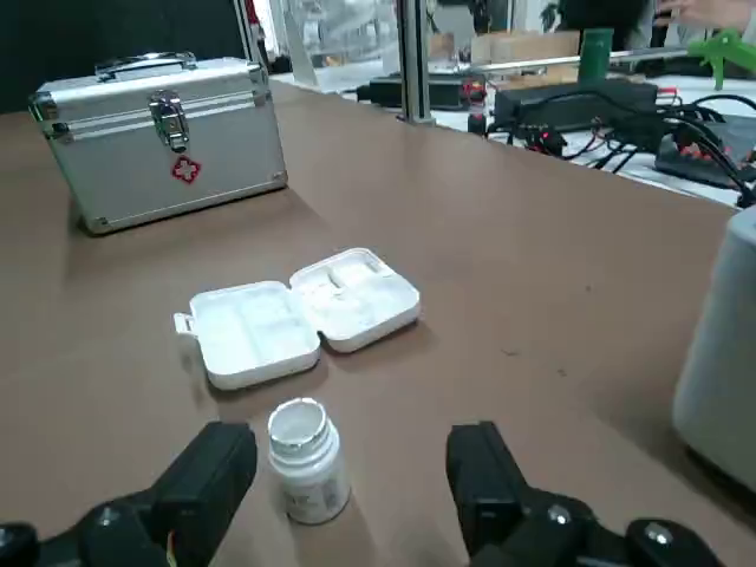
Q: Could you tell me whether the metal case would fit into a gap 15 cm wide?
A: No.
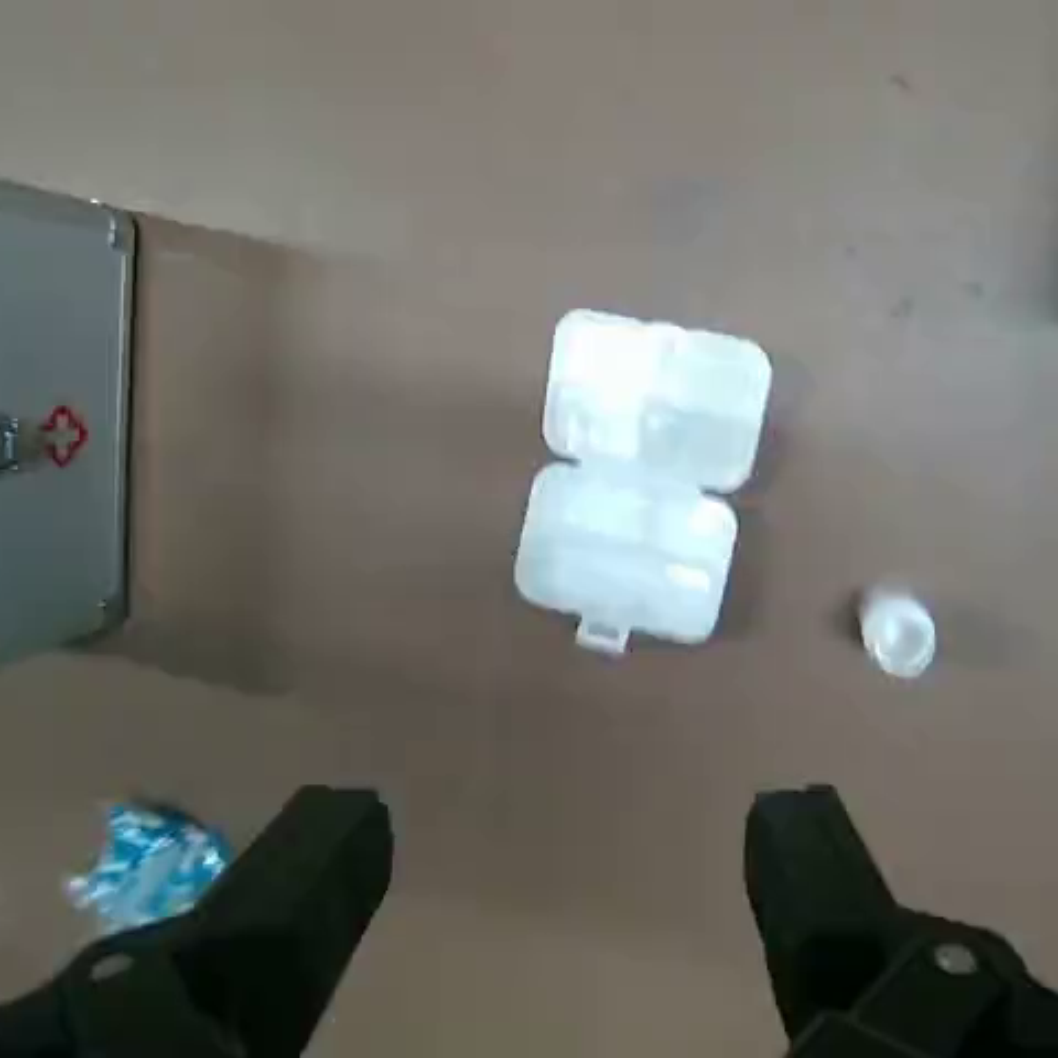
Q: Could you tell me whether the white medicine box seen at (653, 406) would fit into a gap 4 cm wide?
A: No.
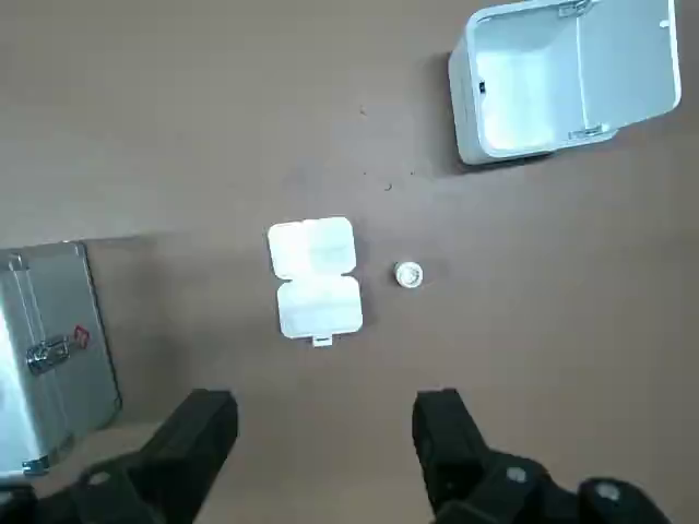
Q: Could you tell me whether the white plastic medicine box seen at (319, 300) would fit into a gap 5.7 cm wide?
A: No.
